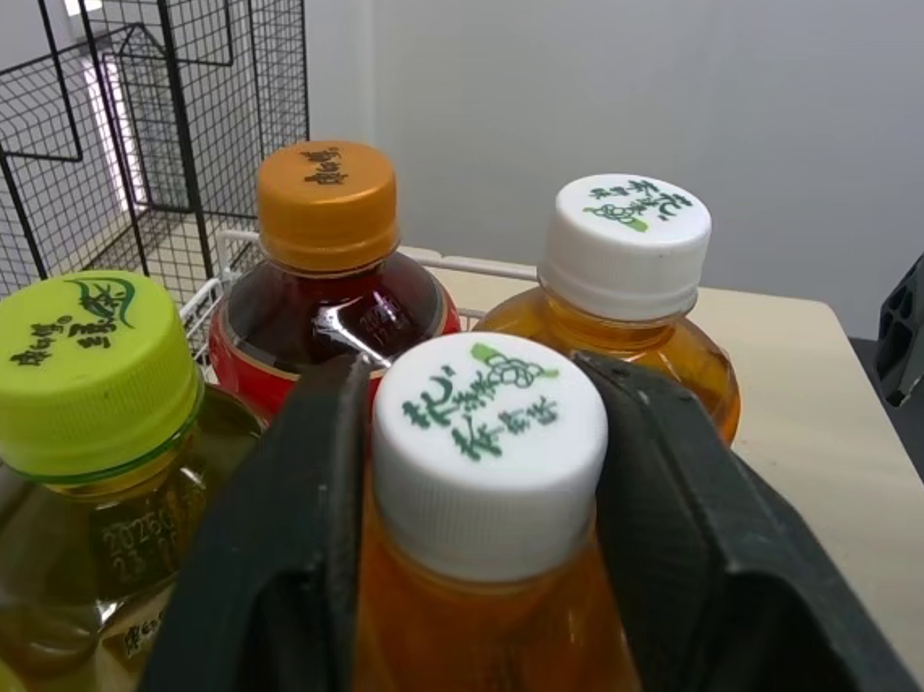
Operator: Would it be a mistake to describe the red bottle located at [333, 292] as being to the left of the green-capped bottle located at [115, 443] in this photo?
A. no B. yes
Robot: B. yes
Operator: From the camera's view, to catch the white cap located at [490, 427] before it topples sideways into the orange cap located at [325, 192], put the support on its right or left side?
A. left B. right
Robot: A. left
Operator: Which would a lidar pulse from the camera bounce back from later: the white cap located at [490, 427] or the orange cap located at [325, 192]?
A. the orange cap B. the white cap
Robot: A. the orange cap
